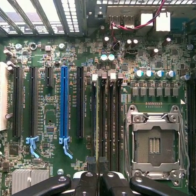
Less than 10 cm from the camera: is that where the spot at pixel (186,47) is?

No.

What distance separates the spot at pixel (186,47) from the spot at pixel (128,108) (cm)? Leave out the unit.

11.3

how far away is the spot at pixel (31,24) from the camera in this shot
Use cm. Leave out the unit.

18.3

